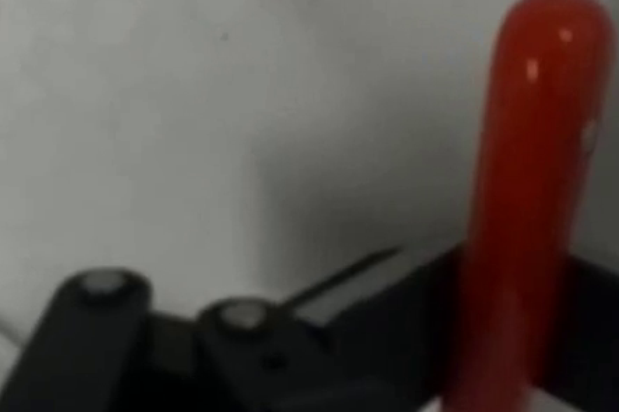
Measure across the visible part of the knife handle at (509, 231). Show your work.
True size ≈ 1.4 cm
Endpoints: (468, 224), (569, 243)
Size in pixels = √((569 - 468)² + (243 - 224)²) = 103 px
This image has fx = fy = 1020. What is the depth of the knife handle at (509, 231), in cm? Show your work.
Distance = focal length × true size / size in pixels = 1020 × 1.4 / 103 = 13.9 cm
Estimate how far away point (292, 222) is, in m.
0.166
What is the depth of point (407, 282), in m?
0.136
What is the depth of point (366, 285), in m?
0.138
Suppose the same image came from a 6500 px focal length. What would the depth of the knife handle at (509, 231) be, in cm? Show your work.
Distance = focal length × true size / size in pixels = 6500 × 1.4 / 103 = 88.3 cm
